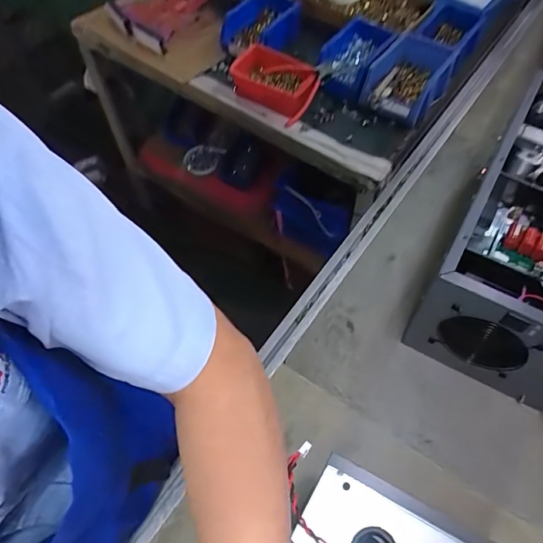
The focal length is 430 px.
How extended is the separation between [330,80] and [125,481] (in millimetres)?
786

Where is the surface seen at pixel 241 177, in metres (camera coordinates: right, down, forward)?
(-0.077, -0.263, 1.287)

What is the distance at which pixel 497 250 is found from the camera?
0.52 metres

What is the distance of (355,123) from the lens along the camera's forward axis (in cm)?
86.4

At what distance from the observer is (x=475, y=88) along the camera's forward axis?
0.91 meters

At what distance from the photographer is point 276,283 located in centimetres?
117.2

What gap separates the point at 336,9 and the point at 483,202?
679 mm

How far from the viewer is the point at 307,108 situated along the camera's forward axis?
2.717ft

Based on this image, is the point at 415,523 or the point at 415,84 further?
the point at 415,84

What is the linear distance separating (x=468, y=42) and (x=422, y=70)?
94 mm

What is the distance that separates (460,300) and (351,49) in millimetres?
676

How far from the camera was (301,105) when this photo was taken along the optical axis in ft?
2.72

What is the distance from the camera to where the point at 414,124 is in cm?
80.4

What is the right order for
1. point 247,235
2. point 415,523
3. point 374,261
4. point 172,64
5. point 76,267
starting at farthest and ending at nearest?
1. point 247,235
2. point 172,64
3. point 374,261
4. point 415,523
5. point 76,267

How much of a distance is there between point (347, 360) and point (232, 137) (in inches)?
32.25

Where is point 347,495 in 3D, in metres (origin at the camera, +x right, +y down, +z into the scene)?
(0.072, 0.208, 0.377)

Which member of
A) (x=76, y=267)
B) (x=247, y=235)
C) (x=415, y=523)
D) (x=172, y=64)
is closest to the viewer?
(x=76, y=267)

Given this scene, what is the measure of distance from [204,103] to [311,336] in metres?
0.56

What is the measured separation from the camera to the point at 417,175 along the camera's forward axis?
31.71 inches

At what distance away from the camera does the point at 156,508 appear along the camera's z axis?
0.54m

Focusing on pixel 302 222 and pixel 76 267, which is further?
pixel 302 222

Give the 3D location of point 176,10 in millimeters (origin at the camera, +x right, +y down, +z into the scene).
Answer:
(-204, -577, 1055)

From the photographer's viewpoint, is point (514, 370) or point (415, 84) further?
point (415, 84)
